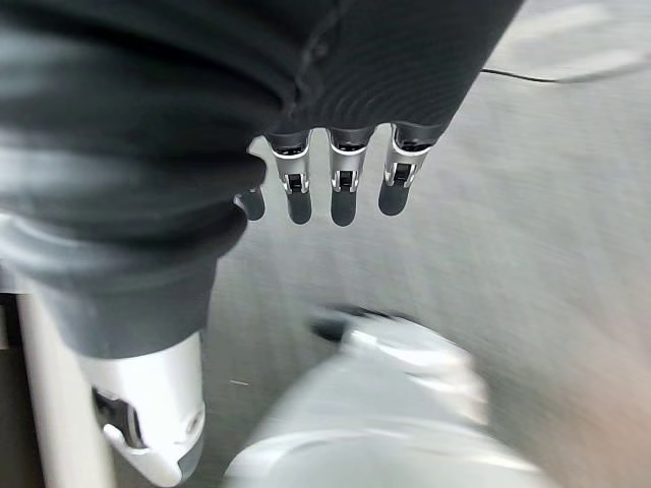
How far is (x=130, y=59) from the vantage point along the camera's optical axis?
41mm

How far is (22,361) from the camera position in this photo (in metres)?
0.571

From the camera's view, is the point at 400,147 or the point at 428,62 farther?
the point at 400,147

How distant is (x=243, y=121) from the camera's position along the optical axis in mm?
61

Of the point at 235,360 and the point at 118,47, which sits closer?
the point at 118,47

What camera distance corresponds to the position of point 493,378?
571 millimetres

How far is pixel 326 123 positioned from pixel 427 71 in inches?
1.09

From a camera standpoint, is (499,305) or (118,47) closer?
(118,47)

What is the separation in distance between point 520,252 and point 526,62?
1.220 feet

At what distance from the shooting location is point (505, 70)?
619mm

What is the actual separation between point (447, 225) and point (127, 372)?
2.052 ft

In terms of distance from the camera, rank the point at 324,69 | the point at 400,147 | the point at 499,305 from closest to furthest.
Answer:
1. the point at 324,69
2. the point at 400,147
3. the point at 499,305

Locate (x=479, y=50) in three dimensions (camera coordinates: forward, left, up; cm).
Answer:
(7.1, -3.7, 4.7)

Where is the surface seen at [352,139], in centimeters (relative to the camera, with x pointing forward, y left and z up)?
(12.6, -1.7, 4.8)

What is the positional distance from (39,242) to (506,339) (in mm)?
671

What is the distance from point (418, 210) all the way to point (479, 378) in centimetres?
32.5

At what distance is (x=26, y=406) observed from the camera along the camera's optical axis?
558 millimetres

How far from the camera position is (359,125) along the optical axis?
0.296 ft

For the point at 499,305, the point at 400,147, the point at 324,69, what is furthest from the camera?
the point at 499,305

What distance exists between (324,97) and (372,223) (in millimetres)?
564

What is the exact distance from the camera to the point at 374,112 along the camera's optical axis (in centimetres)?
8.5

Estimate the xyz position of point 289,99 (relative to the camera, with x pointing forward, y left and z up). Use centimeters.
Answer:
(6.9, 0.5, 3.5)

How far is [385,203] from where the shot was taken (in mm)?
200
